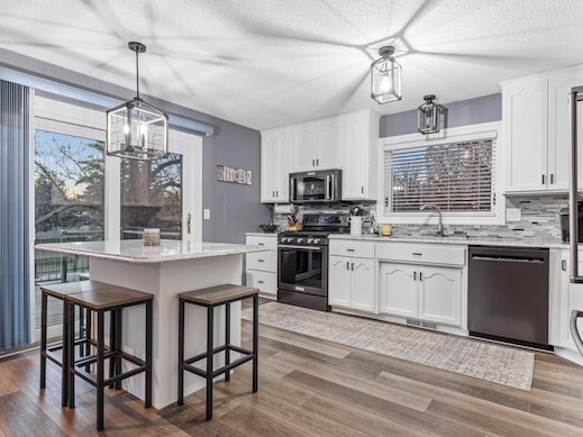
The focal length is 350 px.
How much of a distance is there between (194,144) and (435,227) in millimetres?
2991

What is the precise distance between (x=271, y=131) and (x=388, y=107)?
1738 millimetres

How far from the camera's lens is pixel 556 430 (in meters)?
1.72

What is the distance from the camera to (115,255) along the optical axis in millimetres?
1852

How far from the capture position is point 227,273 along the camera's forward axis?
2464 millimetres

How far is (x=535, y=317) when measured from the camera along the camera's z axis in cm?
274

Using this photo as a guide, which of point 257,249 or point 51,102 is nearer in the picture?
point 257,249

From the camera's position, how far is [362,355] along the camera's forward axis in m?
2.73

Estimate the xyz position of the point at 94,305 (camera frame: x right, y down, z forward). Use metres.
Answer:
(-1.00, 0.44, 1.87)

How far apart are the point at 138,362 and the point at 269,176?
3387 mm

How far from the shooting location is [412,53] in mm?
2690

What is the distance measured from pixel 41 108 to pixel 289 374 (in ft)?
9.65

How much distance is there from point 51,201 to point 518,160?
4.20m

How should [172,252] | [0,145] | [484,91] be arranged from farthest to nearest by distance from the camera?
1. [484,91]
2. [0,145]
3. [172,252]

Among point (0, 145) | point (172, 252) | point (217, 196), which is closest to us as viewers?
point (172, 252)

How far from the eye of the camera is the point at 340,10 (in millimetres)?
2179

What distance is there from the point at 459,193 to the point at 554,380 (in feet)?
6.62

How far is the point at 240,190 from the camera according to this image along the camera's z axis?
4.90m

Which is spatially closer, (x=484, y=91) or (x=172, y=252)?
(x=172, y=252)

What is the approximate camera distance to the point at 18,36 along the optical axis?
2.64m

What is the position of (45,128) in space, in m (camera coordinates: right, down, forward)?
(-2.11, -0.77, 3.17)

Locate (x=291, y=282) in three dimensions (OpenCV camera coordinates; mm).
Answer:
(9, 788, 4326)
